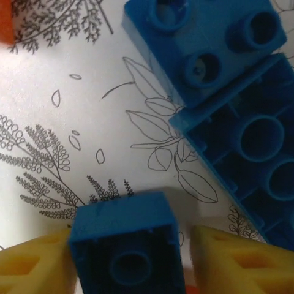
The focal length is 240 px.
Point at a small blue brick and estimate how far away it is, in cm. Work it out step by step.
Pixel: (119, 223)
Edges: (72, 254), (177, 241)
Apparent size = √((177 - 72)² + (254 - 241)²) = 106 px
Physical size ≈ 3.2 cm
Distance from the camera = focal length × physical size / apparent size = 240 × 3.2 / 106 = 7.2 cm
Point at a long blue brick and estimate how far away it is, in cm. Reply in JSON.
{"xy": [265, 165], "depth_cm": 6.8}
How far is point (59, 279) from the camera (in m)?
0.070
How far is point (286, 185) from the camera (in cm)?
7.1
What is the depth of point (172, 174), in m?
0.090
